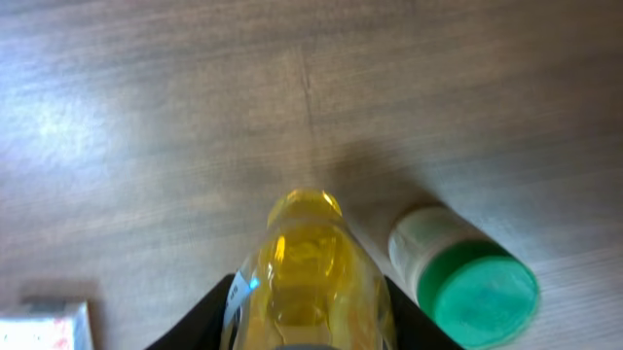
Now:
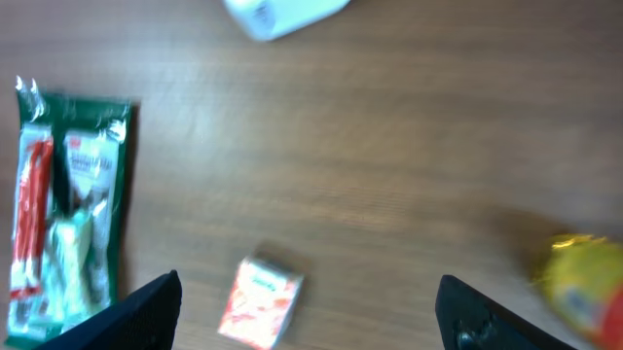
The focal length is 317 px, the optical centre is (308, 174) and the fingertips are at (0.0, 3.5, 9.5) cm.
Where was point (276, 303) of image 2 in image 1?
[54, 346]
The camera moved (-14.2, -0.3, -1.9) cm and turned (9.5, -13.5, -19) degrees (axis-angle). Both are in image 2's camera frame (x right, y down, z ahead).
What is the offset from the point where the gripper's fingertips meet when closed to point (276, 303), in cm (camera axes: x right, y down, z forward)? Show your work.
In image 1: (54, 346)
Lens distortion: small
Corrected for the turn = (54, 346) rotated by (-9.5, 13.5, 19) degrees = (100, 308)
Disparity in x = 100 - 276 = -176 px
Pixels from centre = 100 - 308 = -208 px
Depth = (focal length · move right - pixels from centre · move ahead) / disparity = (317 · (-14.2) - (-208) · (-1.9)) / (-176) = (-4501.4 - 395.2) / (-176) = -4896.6 / (-176) = 27.8 cm
Right of the camera = (x - centre x) · depth / focal length = (276 - 308) · 27.8 / 317 = -2.8 cm
Down from the camera = (y - centre y) · depth / focal length = (303 - 174) · 27.8 / 317 = 11.3 cm
From the fingertips = (right, down, depth) - fingertips = (-2.8, 11.3, 27.8) - (0.0, 3.5, 9.5) = (-2.8, 7.8, 18.3) cm
Is that point where the fingertips would close? no
